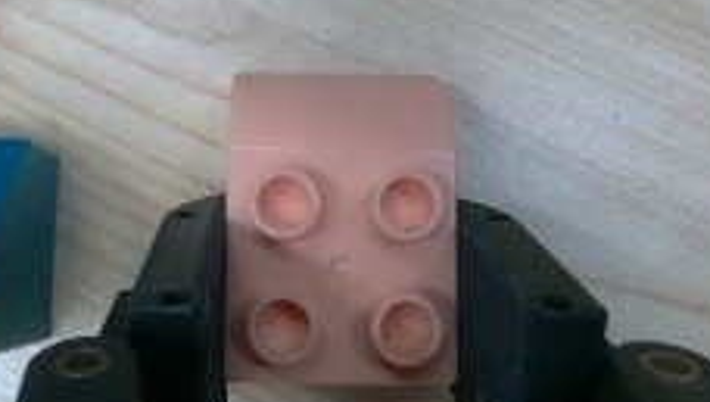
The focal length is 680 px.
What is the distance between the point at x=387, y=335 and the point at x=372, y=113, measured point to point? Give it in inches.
1.1
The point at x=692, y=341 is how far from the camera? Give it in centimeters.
11.7
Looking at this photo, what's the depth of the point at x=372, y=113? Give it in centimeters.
8.7
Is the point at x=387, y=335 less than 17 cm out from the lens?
Yes
